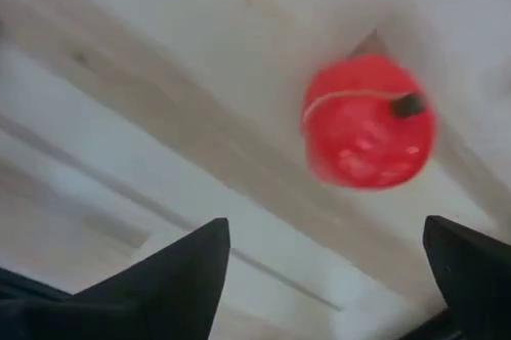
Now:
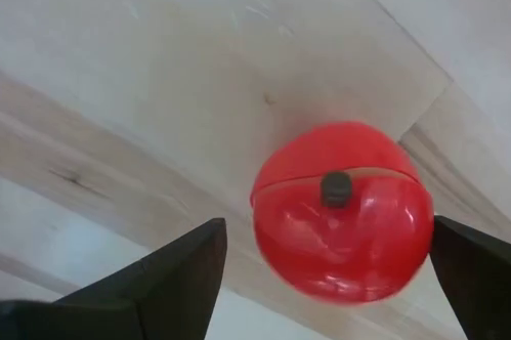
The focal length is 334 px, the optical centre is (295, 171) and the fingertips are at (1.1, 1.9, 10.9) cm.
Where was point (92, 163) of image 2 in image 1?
[97, 46]
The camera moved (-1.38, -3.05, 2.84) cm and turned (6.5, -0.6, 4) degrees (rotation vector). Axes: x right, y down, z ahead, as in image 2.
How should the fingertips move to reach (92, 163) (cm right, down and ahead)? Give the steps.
Match in image 1: (97, 46)
Lens distortion: small
Without the rotation = (97, 46) rotated by (-6.5, 0.6, -4) degrees = (101, 101)
Shift in y = 101 - 163 = -62 px
Pixels from centre = 101 - 171 = -70 px
Depth = (focal length * move down - pixels from centre * move ahead) / shift = (334 * (-3.05) - (-70) * 2.84) / (-62) = (-1018.7 - (-198.8)) / (-62) = -819.9 / (-62) = 13.2 cm
Right of the camera = (x - centre x) * depth / focal length = (92 - 295) * 13.2 / 334 = -8.0 cm
Down from the camera = (y - centre y) * depth / focal length = (163 - 171) * 13.2 / 334 = -0.3 cm
From the fingertips = (right, down, depth) - fingertips = (-8.0, -0.3, 13.2) - (1.1, 1.9, 10.9) = (-9.1, -2.2, 2.3) cm
Is that point where the fingertips would close? no
